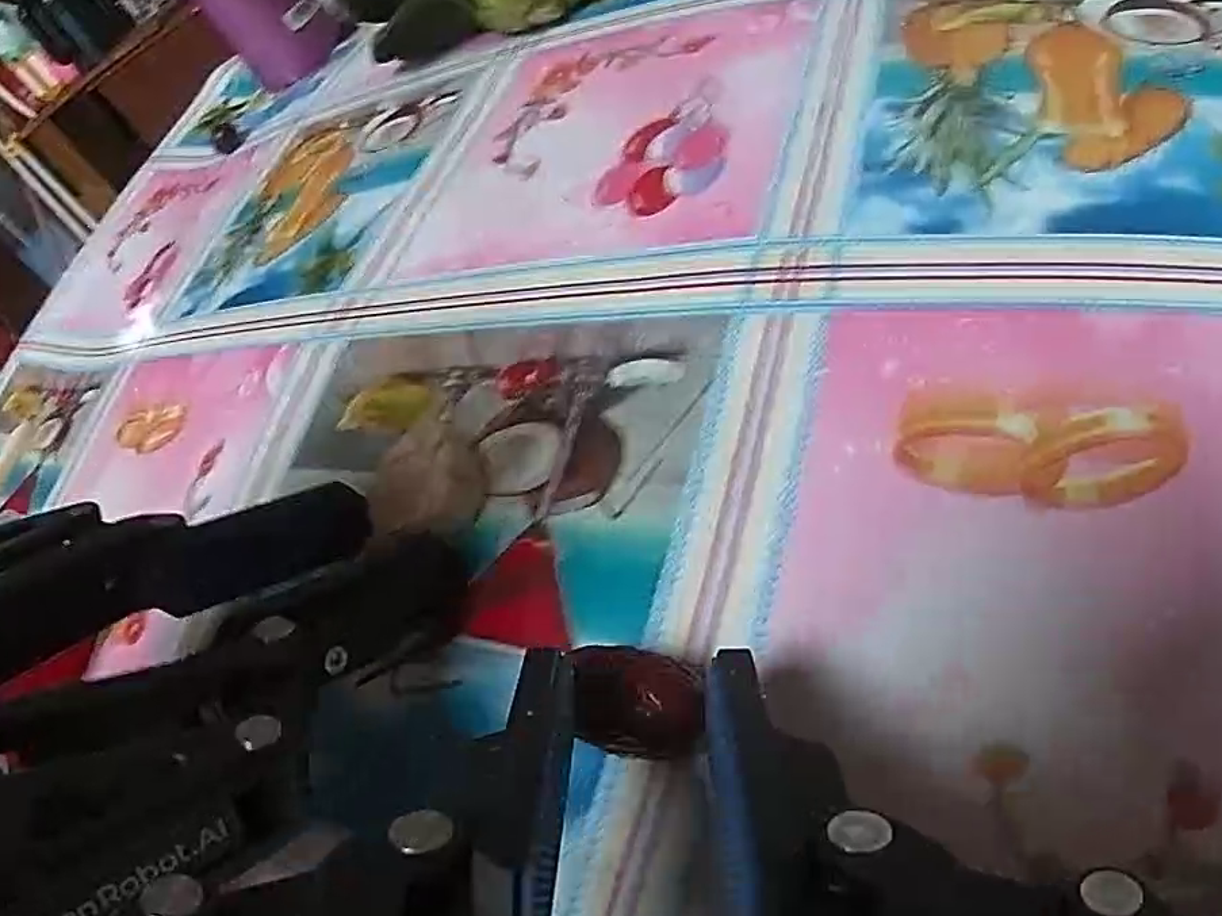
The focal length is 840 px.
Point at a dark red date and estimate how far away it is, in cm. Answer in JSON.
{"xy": [639, 693], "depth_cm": 12.6}
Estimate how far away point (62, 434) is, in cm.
31.4
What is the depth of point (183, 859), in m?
0.085
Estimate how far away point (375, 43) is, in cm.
32.6
